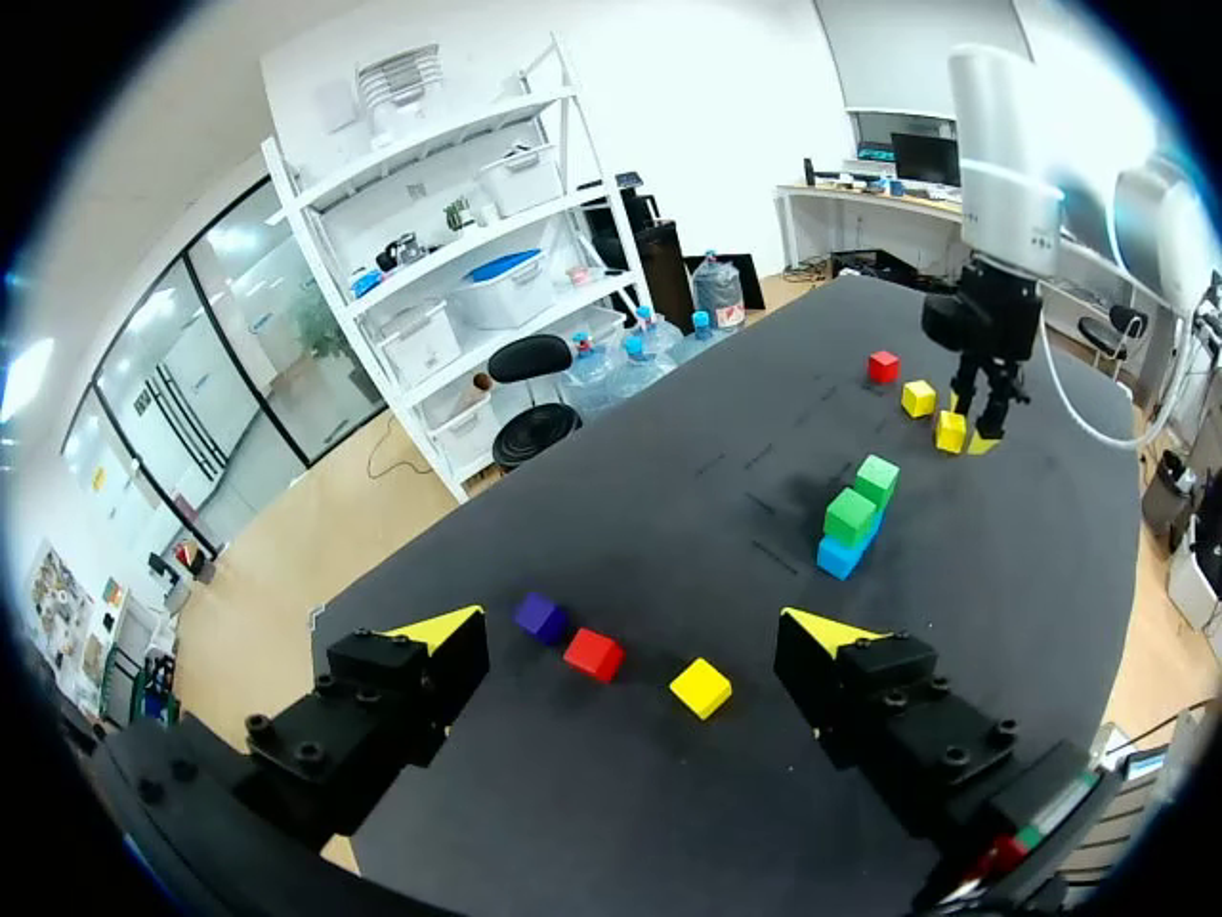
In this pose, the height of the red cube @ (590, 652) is 0.03 m.
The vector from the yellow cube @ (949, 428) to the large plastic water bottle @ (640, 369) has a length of 1.08 m.
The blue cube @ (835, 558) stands 0.03 m high.
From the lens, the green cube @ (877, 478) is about 0.28 m away.
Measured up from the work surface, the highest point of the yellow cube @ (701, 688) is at 0.03 m.
